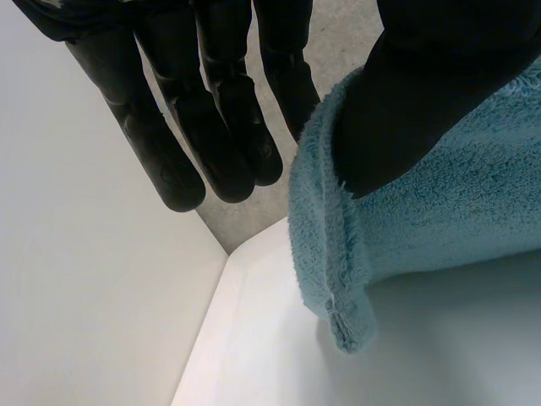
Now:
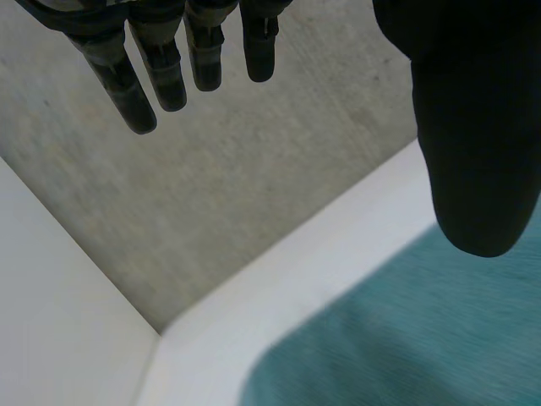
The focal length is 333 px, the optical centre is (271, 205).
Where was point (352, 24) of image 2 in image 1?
out of view
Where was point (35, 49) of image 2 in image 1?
out of view
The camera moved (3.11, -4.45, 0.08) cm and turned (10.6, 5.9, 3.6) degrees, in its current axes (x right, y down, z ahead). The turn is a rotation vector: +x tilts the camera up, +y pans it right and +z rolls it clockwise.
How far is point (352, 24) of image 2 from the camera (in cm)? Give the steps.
Same point in image 1: out of view, so can't triangulate
Depth ≈ 64.8 cm
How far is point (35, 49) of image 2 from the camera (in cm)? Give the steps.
Same point in image 1: out of view, so can't triangulate
Depth ≈ 57.9 cm
